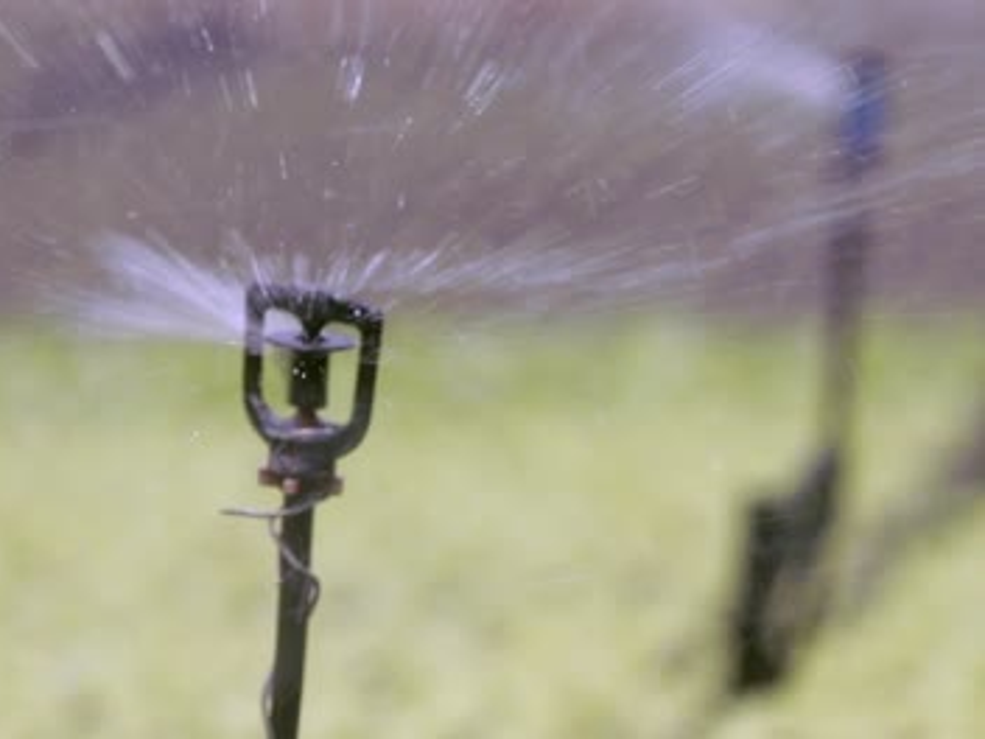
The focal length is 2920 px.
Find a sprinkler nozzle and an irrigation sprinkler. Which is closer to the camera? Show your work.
Sprinkler nozzle: pixel (309, 382), depth: about 78.9 cm
Irrigation sprinkler: pixel (821, 485), depth: about 138.6 cm
Comparison: 78.9 < 138.6
Answer: sprinkler nozzle
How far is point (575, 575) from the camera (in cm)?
143.5
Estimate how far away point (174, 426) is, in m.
1.621
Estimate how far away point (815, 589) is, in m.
1.368
